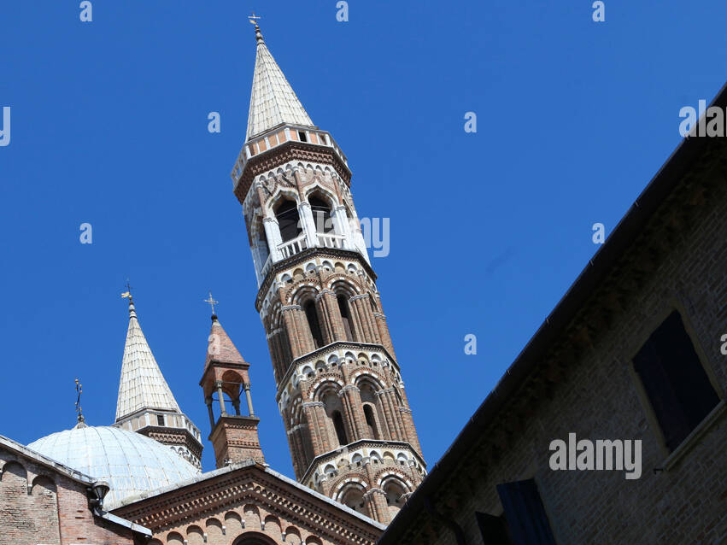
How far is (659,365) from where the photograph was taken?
13932 mm

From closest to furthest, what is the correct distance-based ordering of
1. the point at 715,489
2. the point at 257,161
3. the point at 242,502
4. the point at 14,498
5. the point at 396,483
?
the point at 715,489, the point at 14,498, the point at 242,502, the point at 396,483, the point at 257,161

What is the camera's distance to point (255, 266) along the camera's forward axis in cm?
5054

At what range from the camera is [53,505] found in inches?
777

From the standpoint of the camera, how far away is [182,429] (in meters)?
56.6

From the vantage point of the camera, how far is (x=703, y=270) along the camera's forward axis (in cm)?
1355

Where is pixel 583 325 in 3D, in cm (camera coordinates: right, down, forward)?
(252, 61, 1493)

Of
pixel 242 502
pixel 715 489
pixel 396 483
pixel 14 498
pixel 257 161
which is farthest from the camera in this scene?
pixel 257 161

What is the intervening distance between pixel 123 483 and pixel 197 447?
22.7 metres

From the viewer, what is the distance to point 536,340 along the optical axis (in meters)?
15.3

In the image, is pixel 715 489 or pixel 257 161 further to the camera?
pixel 257 161

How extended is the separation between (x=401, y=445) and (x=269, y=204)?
11.6m

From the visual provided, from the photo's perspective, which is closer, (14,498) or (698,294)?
(698,294)

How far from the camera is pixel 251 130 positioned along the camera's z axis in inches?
2083

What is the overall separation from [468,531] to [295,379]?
29.3m

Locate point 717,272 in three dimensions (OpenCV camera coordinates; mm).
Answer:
(3614, 4, 13354)

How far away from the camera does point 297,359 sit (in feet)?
152

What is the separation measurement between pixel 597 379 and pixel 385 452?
95.1 feet

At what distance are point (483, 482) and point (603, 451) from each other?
8.06 ft

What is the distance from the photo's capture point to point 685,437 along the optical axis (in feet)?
44.0

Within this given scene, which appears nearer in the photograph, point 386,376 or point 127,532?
point 127,532

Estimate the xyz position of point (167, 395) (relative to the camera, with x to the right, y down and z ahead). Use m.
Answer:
(-8.77, 5.49, 58.18)

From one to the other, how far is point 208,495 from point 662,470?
15.3 meters
